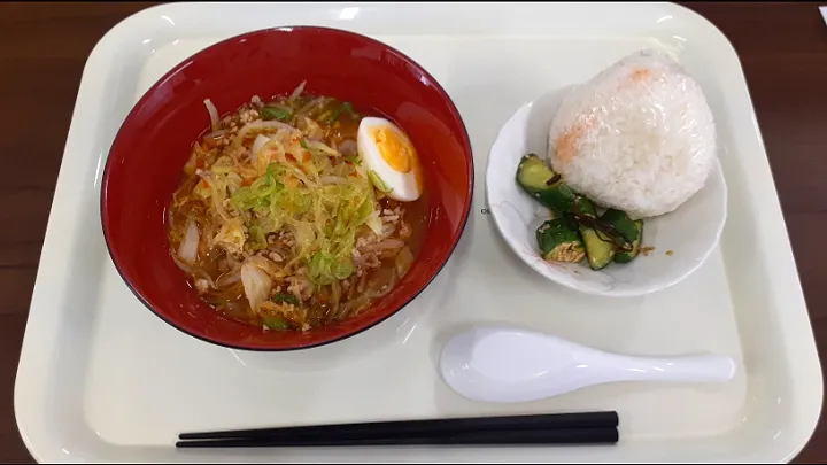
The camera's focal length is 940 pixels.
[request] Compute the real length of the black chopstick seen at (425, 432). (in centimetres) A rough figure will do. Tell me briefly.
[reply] Probably 21cm.
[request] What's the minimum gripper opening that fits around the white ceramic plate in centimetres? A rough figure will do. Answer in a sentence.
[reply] My estimate is 12cm.
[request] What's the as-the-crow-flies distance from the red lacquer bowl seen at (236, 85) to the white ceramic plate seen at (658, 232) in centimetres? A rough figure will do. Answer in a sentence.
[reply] I get 24cm.
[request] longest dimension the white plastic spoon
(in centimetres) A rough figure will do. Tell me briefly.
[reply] Approximately 15cm.
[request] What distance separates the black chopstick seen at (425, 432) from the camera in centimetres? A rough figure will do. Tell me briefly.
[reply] Looks like 45cm.
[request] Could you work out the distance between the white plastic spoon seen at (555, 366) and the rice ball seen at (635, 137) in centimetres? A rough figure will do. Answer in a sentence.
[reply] It's about 13cm.
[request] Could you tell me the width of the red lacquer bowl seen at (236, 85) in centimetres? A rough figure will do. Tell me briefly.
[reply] Looks like 19cm.
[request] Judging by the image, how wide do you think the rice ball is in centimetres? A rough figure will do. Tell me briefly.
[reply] About 9cm, judging by the image.
